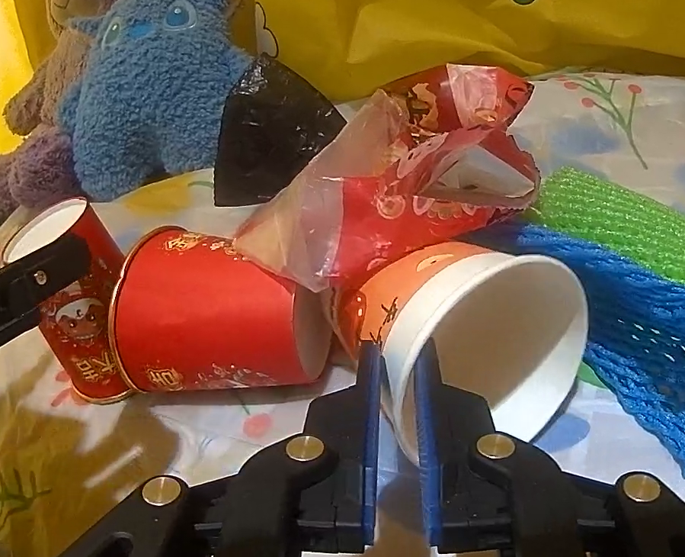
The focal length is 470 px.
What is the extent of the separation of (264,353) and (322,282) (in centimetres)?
3.8

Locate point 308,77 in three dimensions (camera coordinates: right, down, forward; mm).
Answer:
(-32, -172, 380)

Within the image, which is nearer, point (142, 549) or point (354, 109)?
point (142, 549)

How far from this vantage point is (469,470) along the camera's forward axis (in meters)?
0.077

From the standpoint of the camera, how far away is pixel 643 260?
0.168m

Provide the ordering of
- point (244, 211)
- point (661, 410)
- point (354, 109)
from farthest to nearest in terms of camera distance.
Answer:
point (354, 109) → point (244, 211) → point (661, 410)

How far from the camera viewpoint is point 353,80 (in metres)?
0.363

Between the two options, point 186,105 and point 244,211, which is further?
point 186,105

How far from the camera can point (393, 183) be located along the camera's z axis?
0.151 meters

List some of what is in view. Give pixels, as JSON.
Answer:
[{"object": "white-lined paper cup", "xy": [475, 324]}, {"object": "blue foam net", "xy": [666, 347]}]

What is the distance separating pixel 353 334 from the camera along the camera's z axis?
14.5 centimetres

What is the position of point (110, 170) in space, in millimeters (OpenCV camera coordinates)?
(-202, -88, 364)

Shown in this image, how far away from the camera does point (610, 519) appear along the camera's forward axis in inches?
2.44

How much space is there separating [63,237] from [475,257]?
15.9 cm

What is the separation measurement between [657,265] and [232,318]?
169 millimetres

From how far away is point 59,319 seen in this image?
0.182 metres

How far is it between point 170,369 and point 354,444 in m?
0.119

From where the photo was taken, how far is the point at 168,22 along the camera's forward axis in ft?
1.125
